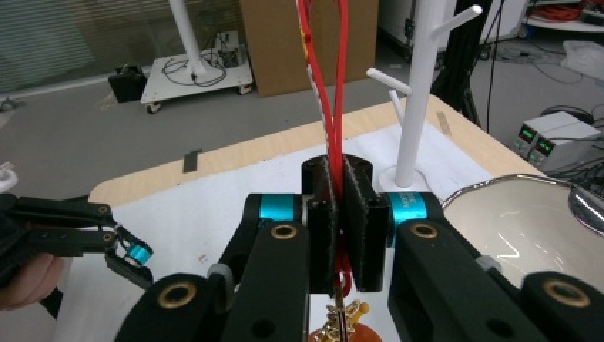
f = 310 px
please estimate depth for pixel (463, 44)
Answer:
Somewhere near 110.3 cm.
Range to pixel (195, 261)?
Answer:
It's roughly 33.5 cm from the lens.
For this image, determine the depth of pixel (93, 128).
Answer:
176.3 cm or so.
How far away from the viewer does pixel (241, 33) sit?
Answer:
About 209.6 cm from the camera.
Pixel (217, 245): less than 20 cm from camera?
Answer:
No
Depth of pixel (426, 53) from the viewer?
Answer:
It's 26.2 cm away.
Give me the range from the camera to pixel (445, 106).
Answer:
Estimated at 54.6 cm.
